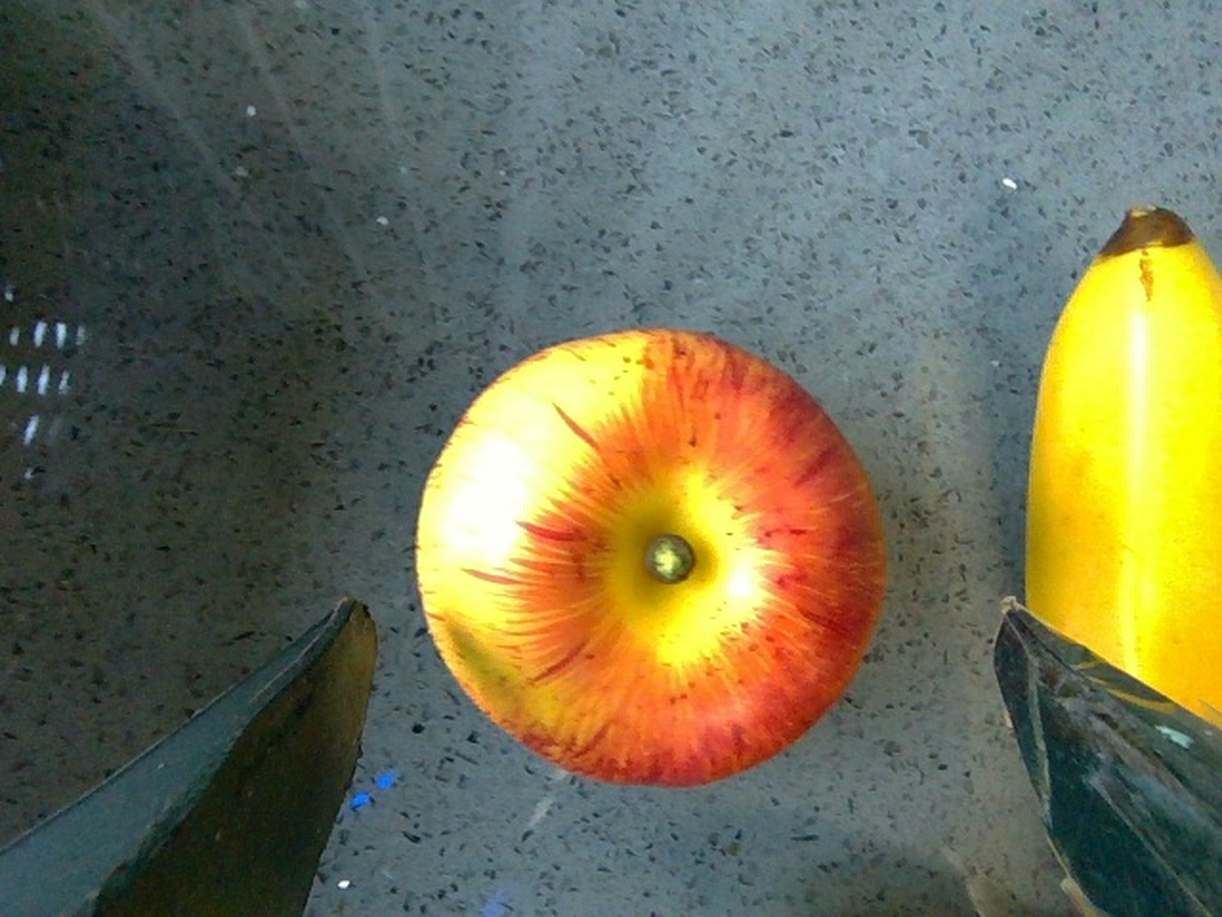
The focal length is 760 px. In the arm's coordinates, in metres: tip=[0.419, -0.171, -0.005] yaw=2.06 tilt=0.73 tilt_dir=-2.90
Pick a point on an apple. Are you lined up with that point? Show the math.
Apple: at (650, 554)
Spot straight below the gripper: (671, 627)
Offset right in the image ~ -0.003 m
Offset up in the image ~ 0.009 m
Image right, in the arm's axes = (cos(yaw), sin(yaw)) = (cos(2.06), sin(2.06)) = (-0.470, 0.883)
Image up, in the arm's axes = (-sin(yaw), cos(yaw)) = (-0.883, -0.470)
Move = offset right * image right + offset up * image up = -0.003 * (-0.470, 0.883) + 0.009 * (-0.883, -0.470) = (-0.007, -0.007) m
Goal = tip + move = (0.419, -0.171) + (-0.007, -0.007) = (0.412, -0.178) m
Length of the move = sqrt((-0.007)**2 + (-0.007)**2) = 0.010 m
Lined up (within 0.02 m)? 0.010 < 0.02, so yes
